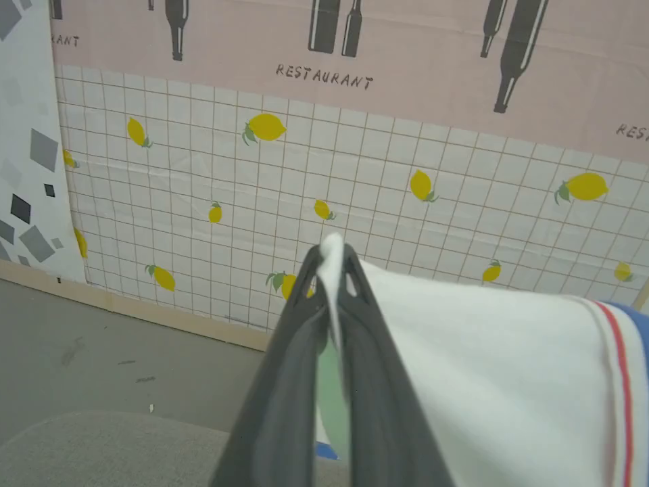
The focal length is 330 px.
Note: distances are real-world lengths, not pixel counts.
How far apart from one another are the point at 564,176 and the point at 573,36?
0.742 feet

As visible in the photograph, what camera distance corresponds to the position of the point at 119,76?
625mm

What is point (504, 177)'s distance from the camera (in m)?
0.596

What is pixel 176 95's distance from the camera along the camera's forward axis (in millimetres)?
625

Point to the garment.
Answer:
[496,366]

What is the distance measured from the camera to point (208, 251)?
0.761m

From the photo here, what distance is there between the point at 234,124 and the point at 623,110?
681 mm

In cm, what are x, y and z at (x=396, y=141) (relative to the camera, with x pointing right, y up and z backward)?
(13.2, 18.9, -59.9)

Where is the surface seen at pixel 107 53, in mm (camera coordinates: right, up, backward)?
(-424, 373, -610)

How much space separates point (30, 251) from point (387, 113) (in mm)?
984

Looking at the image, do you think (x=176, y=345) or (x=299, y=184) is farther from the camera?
(x=176, y=345)

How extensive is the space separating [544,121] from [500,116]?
0.073m

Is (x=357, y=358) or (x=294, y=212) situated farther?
(x=294, y=212)

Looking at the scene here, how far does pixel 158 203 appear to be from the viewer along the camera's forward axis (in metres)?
0.728

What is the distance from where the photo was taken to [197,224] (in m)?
0.735

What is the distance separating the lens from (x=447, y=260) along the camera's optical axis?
67.6 cm

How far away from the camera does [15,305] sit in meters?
0.864

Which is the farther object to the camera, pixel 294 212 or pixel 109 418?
pixel 294 212

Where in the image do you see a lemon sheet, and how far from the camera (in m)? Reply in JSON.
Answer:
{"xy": [361, 176], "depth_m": 0.634}
